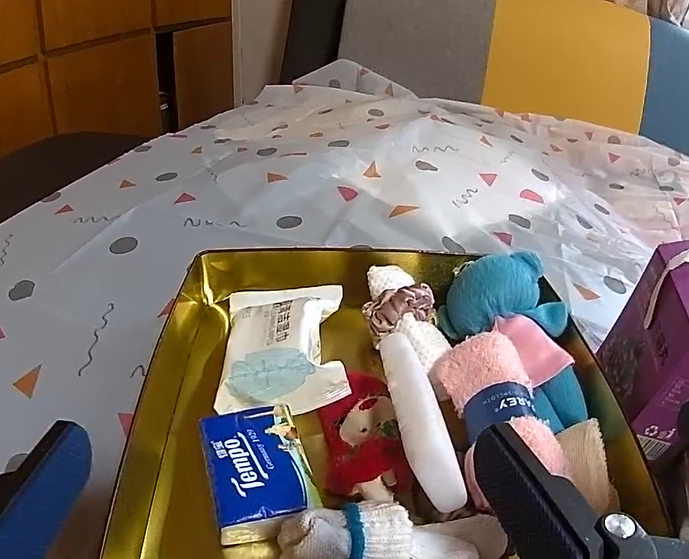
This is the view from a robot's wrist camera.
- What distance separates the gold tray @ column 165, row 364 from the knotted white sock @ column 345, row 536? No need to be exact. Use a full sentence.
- The distance of the gold tray @ column 165, row 364 from the knotted white sock @ column 345, row 536 is about 153 millimetres.
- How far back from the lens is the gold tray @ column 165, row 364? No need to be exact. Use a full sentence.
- Relative to the camera, the gold tray @ column 165, row 364 sits at a depth of 263 millimetres.
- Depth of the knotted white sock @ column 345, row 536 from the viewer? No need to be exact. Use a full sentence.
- The picture puts the knotted white sock @ column 345, row 536 at a depth of 175 millimetres.
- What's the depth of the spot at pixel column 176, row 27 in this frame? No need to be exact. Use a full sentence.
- In this image, the depth of the spot at pixel column 176, row 27 is roughly 1140 millimetres.
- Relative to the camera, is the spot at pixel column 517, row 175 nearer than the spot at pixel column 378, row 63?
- Yes
